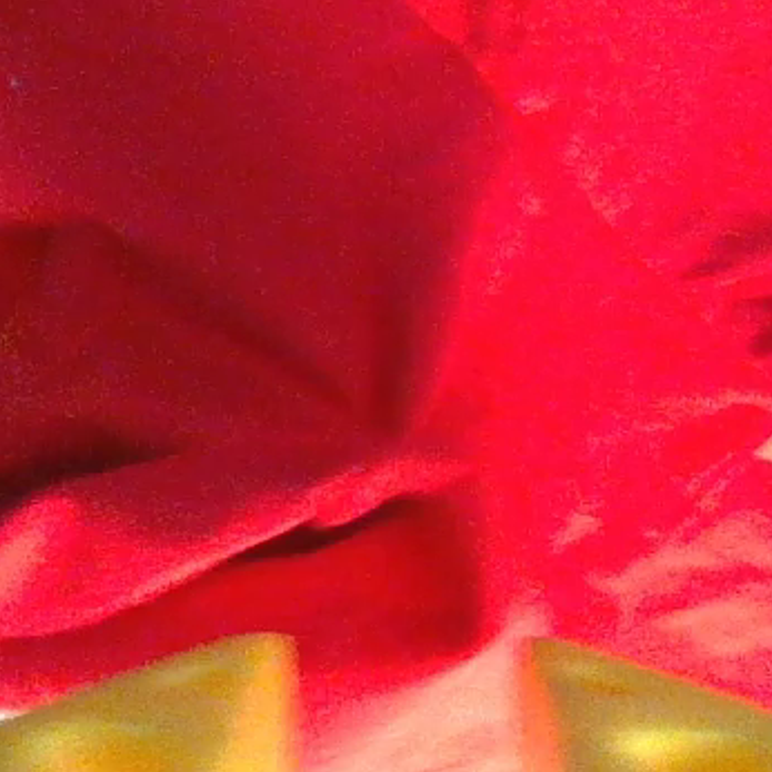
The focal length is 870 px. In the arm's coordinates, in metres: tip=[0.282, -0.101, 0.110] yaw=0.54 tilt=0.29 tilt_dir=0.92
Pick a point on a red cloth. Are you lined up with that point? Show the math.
Red cloth: at (331, 242)
Going straight down, the gripper lands at: (284, 385)
Error right in the image ≈ 0.011 m
Error up in the image ≈ 0.026 m
Image right, in the arm's axes = (cos(yaw), sin(yaw)) = (cos(0.54), sin(0.54)) = (0.858, 0.514)
Image up, in the arm's axes = (-sin(yaw), cos(yaw)) = (-0.514, 0.858)
Move = error right × image right + error up × image up = 0.011 × (0.858, 0.514) + 0.026 × (-0.514, 0.858) = (-0.004, 0.028) m
New position = tip + move = (0.282, -0.101) + (-0.004, 0.028) = (0.278, -0.073) m
Distance to move = √((-0.004)² + 0.028²) = 0.028 m
Lined up (within 0.02 m)? 0.028 ≥ 0.02, so no
